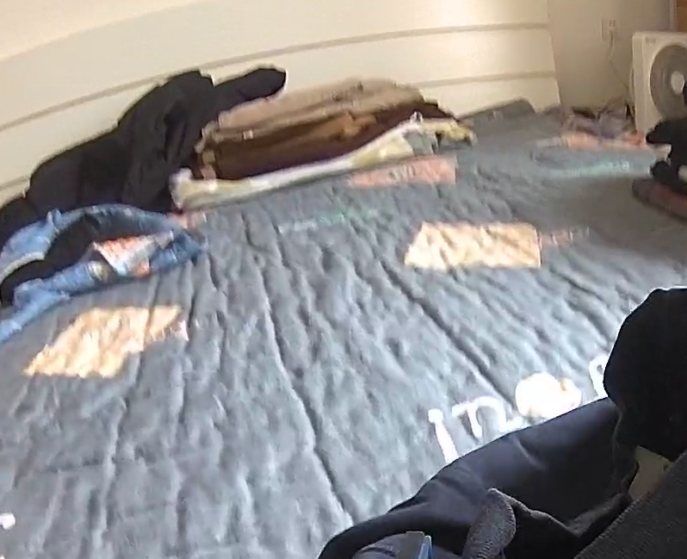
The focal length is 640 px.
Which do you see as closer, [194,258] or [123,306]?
[123,306]

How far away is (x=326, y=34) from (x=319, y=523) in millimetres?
1616

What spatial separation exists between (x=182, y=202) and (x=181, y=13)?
666 millimetres

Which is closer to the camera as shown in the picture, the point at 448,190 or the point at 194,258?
the point at 194,258

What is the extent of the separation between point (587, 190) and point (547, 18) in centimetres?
108.9

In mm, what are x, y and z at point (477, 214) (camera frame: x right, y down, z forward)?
(219, -110, 1056)

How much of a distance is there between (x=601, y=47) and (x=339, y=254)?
5.166ft

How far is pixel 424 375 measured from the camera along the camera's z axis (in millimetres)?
599

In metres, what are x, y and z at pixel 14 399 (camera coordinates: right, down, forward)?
(-0.411, 0.127, 0.712)

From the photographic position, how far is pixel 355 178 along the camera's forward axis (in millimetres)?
1411

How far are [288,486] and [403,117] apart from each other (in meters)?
1.271

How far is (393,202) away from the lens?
1.200 m

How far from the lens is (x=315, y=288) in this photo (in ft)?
2.838

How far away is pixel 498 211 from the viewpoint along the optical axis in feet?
3.490

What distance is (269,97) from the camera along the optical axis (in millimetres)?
1487

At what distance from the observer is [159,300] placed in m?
0.924

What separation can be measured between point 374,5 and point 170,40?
1.942 ft

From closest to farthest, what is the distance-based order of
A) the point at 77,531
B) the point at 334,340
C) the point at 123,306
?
1. the point at 77,531
2. the point at 334,340
3. the point at 123,306

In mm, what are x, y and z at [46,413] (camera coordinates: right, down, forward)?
(-336, 134, 656)

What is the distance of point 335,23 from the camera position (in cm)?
178.2

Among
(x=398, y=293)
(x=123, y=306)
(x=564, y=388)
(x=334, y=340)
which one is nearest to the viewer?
(x=564, y=388)

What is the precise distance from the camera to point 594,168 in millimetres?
1250

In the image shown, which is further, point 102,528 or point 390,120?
point 390,120
